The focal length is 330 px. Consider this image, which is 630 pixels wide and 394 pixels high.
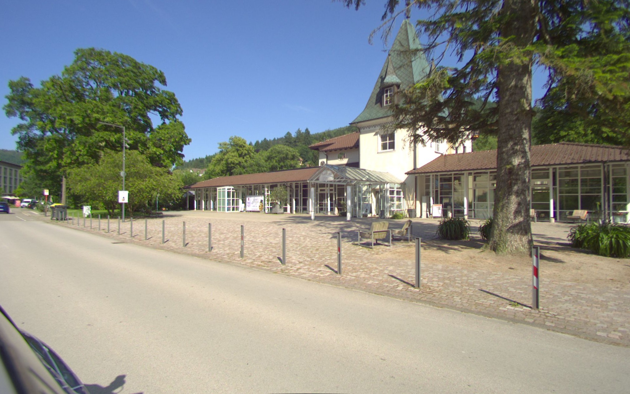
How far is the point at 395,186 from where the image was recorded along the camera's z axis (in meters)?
24.6

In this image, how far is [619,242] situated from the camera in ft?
26.8

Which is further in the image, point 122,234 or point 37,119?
point 37,119

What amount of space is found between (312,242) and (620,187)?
18174 millimetres

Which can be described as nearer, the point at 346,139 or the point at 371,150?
the point at 371,150

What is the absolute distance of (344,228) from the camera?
1692cm

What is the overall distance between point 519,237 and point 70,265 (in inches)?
439

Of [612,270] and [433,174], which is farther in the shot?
[433,174]

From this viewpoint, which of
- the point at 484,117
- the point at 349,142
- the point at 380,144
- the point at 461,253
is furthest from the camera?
the point at 349,142

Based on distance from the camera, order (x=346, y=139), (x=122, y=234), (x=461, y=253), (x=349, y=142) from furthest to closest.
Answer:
(x=346, y=139) → (x=349, y=142) → (x=122, y=234) → (x=461, y=253)

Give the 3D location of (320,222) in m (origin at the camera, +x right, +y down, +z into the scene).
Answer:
(0.67, 1.64, 20.43)

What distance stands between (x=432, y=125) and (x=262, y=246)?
22.8 ft

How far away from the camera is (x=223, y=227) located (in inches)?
754

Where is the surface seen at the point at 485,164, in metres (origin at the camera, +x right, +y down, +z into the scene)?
(11.49, -2.02, 21.44)

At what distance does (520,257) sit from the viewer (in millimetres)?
8101

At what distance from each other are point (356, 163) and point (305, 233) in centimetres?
2035

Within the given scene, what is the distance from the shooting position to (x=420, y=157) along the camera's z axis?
82.6ft

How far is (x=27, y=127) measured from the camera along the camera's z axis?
47397 mm

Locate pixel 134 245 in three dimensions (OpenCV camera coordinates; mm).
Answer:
(-6920, 1894, 12923)

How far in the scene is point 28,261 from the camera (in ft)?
27.2

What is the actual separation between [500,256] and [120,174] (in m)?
27.4

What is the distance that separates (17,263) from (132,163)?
21093mm

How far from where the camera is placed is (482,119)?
12058 mm
